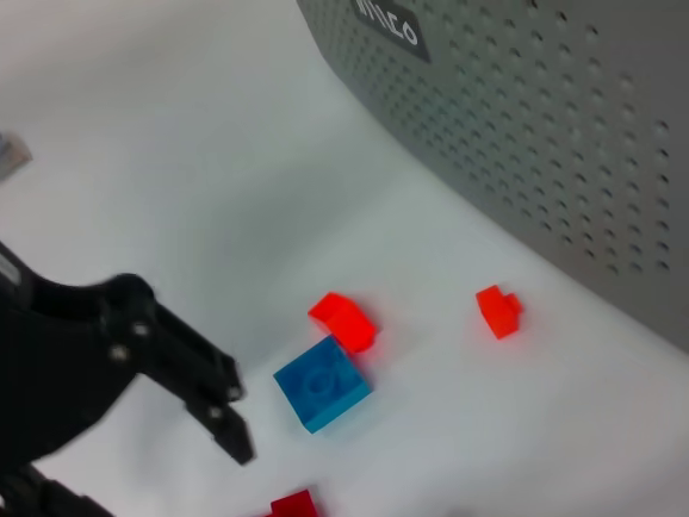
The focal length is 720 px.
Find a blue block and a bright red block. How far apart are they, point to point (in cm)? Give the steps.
Blue block: at (322, 381), depth ≈ 31.3 cm
Bright red block: at (343, 319), depth ≈ 31.9 cm
Gap across the image ≈ 2.8 cm
Depth gap = 31.9 − 31.3 = 0.6 cm
Straight-line distance = √(gap across the image² + depth gap²) = √(2.8² + 0.6²) = 2.9 cm
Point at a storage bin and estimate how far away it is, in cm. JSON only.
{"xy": [546, 132], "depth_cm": 22.8}
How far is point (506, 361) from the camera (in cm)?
29.5
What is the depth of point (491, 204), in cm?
30.7
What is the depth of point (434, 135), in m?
0.309
